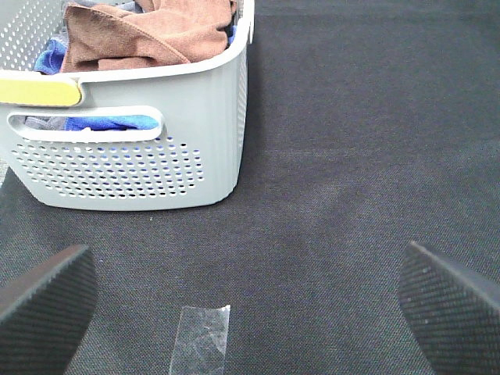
In a horizontally flipped, selfie-style version of this photo, is the grey perforated basket near [157, 87] on the left or right? -> Right
Poking the brown towel near [149, 35] so it moves toward the image's vertical centre line: left or right side? -> Left
